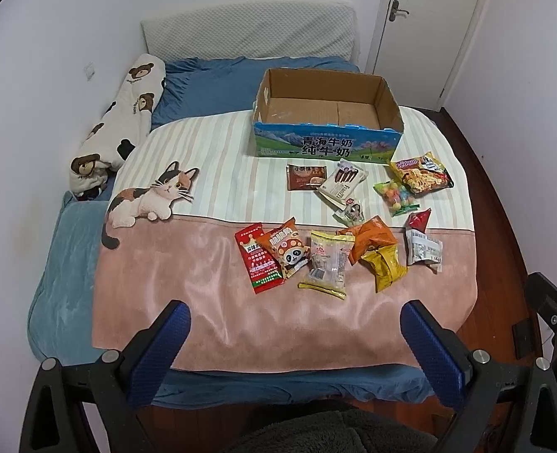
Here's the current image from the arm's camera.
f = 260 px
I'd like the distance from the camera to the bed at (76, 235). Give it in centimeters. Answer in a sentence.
Measured from the camera, the bed at (76, 235) is 76.3 cm away.
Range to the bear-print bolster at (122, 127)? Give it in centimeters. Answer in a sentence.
The z-distance from the camera to the bear-print bolster at (122, 127) is 101.8 cm.
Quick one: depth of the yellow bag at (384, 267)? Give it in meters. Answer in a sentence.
The distance from the camera to the yellow bag at (384, 267) is 0.474 m.
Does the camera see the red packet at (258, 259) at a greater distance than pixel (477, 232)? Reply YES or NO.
NO.
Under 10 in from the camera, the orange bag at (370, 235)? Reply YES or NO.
NO.
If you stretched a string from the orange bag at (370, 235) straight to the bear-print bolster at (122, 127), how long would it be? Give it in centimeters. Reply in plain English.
Straight-line distance, the orange bag at (370, 235) to the bear-print bolster at (122, 127): 120.2 cm.
